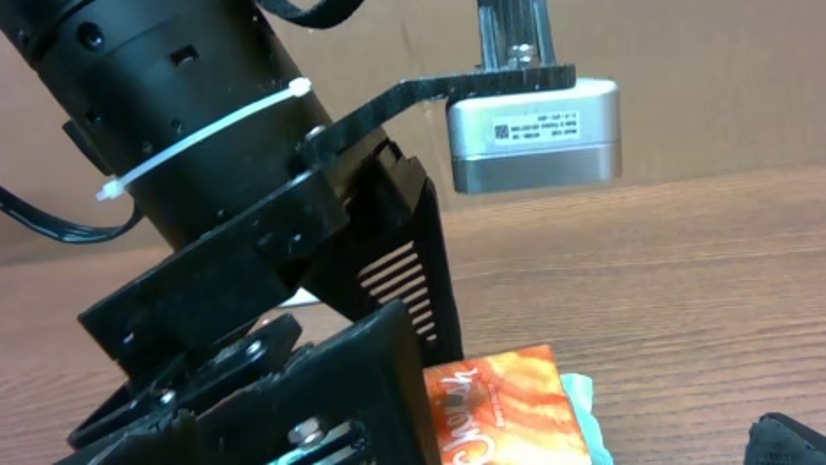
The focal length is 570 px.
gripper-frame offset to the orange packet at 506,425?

0.9 cm right, then 5.8 cm down, then 6.5 cm forward

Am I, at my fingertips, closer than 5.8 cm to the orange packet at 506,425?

no

